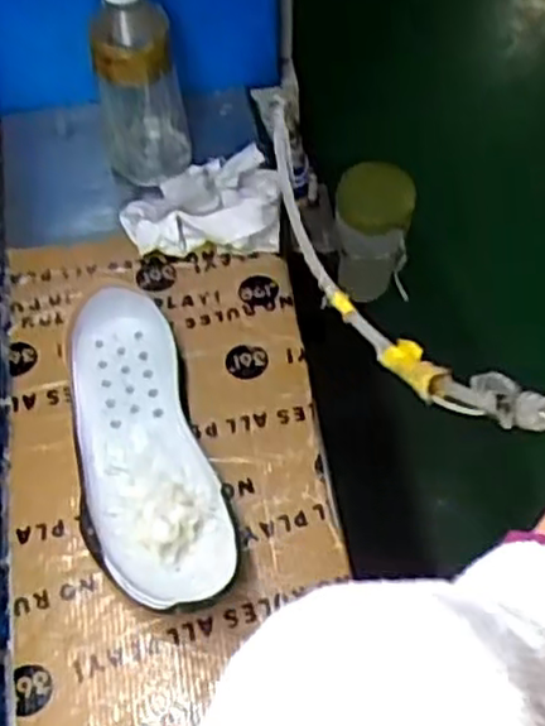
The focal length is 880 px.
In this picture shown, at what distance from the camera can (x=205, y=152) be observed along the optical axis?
86.1cm

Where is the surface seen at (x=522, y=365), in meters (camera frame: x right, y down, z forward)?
(0.588, 0.006, 2.034)

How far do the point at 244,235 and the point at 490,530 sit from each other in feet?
2.63

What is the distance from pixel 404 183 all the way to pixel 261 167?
0.15 meters

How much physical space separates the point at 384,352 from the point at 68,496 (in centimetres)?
28.7

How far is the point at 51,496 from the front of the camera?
64.4 centimetres

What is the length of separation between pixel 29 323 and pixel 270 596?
309 millimetres

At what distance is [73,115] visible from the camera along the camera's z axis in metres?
0.88

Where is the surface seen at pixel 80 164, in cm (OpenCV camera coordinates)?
(-17.9, -18.4, 85.7)

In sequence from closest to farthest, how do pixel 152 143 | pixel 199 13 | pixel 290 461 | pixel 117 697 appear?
pixel 117 697
pixel 290 461
pixel 152 143
pixel 199 13

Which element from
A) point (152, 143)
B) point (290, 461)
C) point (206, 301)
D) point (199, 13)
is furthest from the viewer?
point (199, 13)

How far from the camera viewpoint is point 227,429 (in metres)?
0.68

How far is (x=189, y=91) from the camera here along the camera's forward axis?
2.839ft

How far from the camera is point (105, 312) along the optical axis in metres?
0.69

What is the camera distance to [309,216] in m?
0.87

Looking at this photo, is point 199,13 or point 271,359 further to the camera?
point 199,13

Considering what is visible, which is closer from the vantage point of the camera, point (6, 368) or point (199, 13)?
point (6, 368)

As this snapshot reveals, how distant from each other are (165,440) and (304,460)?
0.10 meters

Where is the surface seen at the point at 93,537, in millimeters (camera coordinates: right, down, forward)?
(-121, 119, 596)

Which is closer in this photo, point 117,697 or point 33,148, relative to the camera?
point 117,697

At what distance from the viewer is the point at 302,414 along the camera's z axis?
680 mm

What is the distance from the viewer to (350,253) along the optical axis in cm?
88.5

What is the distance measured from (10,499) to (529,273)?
61.89 inches
